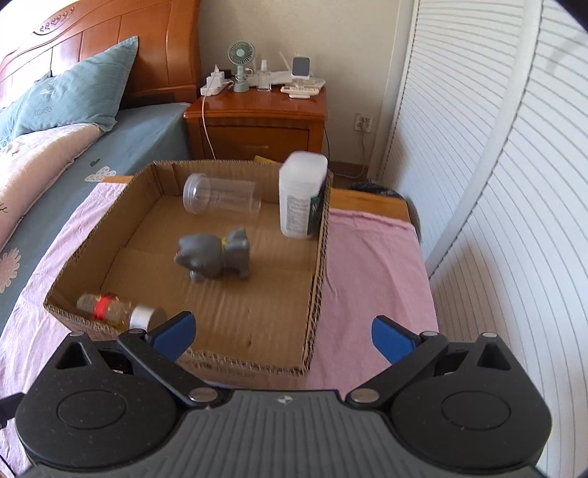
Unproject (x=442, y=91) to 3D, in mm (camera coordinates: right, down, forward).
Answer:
(460, -470, 602)

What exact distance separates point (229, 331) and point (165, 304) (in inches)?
2.97

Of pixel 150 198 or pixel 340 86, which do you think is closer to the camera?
pixel 150 198

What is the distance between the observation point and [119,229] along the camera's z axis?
0.297 meters

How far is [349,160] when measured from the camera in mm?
1316

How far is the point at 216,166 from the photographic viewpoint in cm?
33.6

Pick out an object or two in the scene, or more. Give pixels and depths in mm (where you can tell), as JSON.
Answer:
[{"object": "open cardboard box", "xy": [315, 286], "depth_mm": 207}, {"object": "red band", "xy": [103, 307]}, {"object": "upright white bottle", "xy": [301, 198], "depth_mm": 281}, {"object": "grey toy dog", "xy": [217, 255], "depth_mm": 255}]

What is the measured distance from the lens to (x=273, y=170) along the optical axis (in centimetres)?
33.2

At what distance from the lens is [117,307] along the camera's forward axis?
0.689 feet

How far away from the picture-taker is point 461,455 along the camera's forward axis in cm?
3.2

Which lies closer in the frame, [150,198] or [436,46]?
[150,198]

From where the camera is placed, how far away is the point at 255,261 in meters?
0.304

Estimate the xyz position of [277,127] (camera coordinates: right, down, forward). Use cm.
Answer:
(-2.5, -40.6, 82.4)

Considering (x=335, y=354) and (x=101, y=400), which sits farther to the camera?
(x=335, y=354)

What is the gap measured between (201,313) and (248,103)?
79.5cm

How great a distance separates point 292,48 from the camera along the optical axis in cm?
91.6

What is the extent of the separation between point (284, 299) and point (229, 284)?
0.060 meters

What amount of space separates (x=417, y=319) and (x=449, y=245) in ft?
1.212
